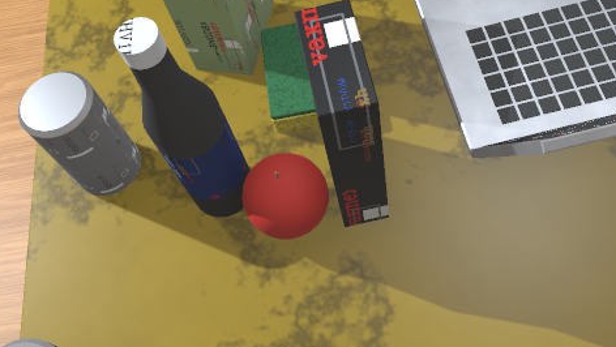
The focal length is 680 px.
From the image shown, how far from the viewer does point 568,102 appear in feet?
2.04

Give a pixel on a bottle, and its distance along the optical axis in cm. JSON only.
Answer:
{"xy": [184, 121], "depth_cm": 49.9}

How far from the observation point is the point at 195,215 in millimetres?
638

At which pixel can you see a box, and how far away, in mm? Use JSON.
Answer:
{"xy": [345, 108], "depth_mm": 444}

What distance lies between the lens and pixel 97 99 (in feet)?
1.90

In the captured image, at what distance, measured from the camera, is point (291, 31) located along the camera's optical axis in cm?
68.2

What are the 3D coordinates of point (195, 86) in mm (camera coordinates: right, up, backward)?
(-83, 64, -500)

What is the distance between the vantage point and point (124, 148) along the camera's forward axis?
630 millimetres

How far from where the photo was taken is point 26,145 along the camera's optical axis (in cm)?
148.3

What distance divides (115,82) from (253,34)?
0.525 ft

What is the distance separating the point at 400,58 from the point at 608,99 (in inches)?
7.78

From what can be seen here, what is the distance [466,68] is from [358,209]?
0.609 feet

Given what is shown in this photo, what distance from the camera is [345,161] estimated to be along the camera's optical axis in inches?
19.81

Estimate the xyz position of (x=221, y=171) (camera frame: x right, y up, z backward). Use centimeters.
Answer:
(-7.2, 0.2, -56.5)

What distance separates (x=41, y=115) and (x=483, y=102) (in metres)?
0.39

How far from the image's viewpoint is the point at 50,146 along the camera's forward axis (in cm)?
57.1
